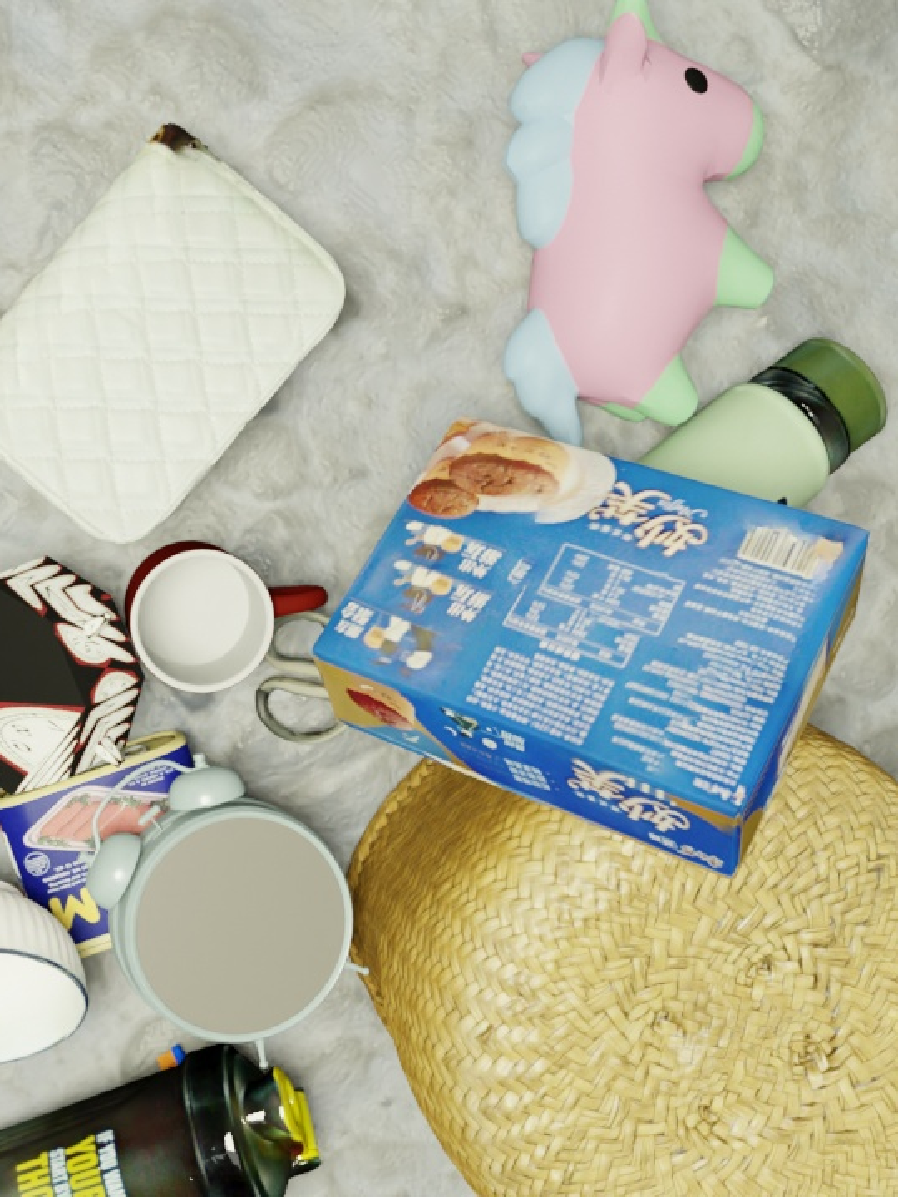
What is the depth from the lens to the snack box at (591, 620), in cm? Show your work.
Edges: (376, 543), (809, 712)
True span parallel to the image plane ≈ 21.6 cm
Apparent span = sqrt((809 - 376)^2 + (712 - 543)^2) = 465 px
Focal length ≈ 1530 px
Distance from the camera = focal length * true span / apparent span = 1530 * 21.6 / 465 = 71.1 cm
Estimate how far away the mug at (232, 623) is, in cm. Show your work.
Edges: (125, 601), (327, 601)
True span parallel to the image plane ≈ 10.7 cm
Apparent span = 327 - 125 = 202 px
Distance from the camera = focal length * true span / apparent span = 1530 * 10.7 / 202 = 81.0 cm
